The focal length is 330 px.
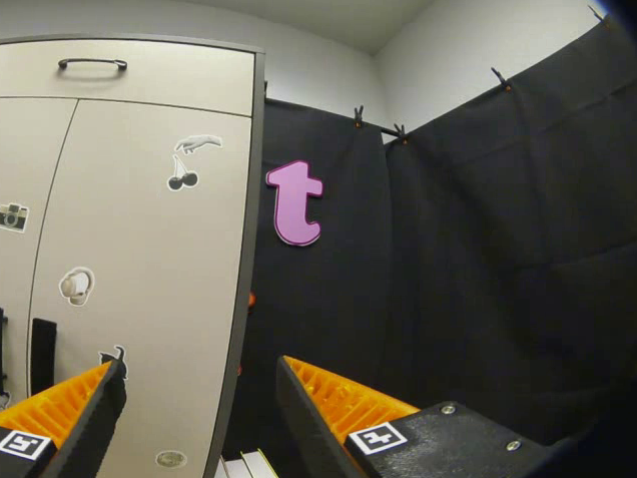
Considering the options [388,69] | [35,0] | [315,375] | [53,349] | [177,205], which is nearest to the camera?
[315,375]

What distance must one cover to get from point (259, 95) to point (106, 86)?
0.243 meters

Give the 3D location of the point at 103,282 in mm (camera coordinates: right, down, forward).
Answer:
(-251, 65, 317)

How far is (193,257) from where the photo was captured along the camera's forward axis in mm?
371

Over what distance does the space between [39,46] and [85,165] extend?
33.2 cm

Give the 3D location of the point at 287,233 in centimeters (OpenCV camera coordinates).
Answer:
(-8.7, -1.6, 92.0)

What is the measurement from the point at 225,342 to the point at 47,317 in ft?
0.759

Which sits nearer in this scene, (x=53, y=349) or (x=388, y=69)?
(x=53, y=349)

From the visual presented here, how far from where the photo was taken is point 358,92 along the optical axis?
1874 mm

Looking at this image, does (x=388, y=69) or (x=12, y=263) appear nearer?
(x=12, y=263)

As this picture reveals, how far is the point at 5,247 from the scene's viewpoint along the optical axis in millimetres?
259

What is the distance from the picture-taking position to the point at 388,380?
0.951 m

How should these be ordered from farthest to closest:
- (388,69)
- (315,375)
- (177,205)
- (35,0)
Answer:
(388,69)
(35,0)
(177,205)
(315,375)

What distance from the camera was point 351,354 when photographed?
0.933 metres

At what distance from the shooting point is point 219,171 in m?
0.403

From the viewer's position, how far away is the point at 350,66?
191.0cm

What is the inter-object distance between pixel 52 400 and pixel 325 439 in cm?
10.2

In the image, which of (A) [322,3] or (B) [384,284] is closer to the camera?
(B) [384,284]

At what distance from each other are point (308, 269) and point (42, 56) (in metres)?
0.875

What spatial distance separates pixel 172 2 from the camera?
1.315 m

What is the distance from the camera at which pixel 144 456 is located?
0.303 metres

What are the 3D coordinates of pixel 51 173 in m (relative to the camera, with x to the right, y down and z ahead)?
(-0.339, -0.096, 0.300)

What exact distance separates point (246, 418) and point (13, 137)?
90.3cm
